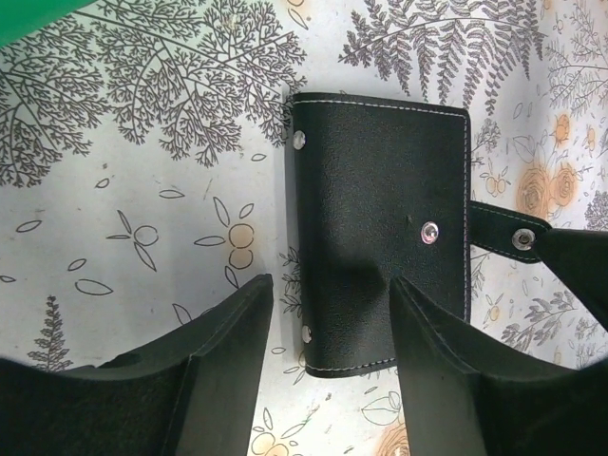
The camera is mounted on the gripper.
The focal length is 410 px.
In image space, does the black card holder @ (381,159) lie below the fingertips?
Nope.

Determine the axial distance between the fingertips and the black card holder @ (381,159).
1.6 inches.

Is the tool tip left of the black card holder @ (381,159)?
Yep.

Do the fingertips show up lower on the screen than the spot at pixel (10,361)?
Nope.

